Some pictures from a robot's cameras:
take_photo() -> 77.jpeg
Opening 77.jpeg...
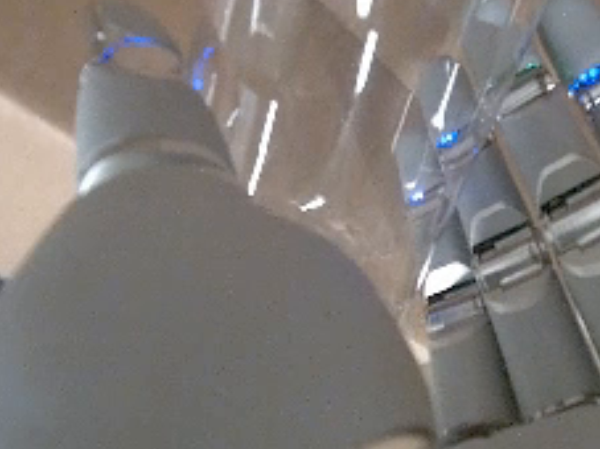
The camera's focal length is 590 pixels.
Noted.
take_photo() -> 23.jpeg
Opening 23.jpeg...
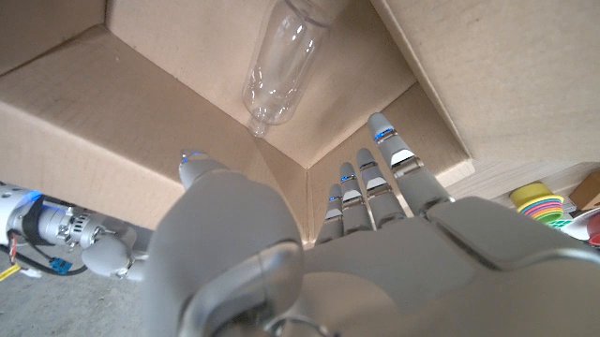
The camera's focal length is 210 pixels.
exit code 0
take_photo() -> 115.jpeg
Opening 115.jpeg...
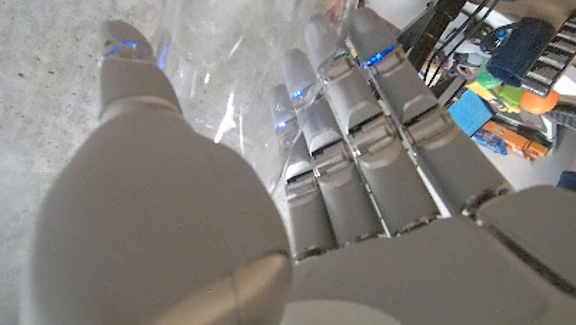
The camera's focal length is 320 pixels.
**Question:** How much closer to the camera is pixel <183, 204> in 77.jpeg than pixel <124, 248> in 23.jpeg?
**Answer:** 227 mm

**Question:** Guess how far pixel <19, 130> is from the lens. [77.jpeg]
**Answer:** 202 mm

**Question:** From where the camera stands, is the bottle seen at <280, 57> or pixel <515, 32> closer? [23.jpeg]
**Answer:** Pixel <515, 32>

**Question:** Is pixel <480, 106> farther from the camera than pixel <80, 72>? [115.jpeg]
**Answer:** Yes

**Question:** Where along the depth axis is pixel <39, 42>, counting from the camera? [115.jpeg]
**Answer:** 695 mm

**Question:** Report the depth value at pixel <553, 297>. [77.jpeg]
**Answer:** 105 mm

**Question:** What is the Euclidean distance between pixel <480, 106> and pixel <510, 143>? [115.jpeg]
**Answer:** 338 mm

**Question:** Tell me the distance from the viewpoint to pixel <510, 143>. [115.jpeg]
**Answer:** 1736 mm

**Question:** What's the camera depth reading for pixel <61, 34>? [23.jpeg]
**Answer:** 179 mm

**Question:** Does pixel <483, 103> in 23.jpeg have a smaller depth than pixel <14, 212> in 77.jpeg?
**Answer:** Yes

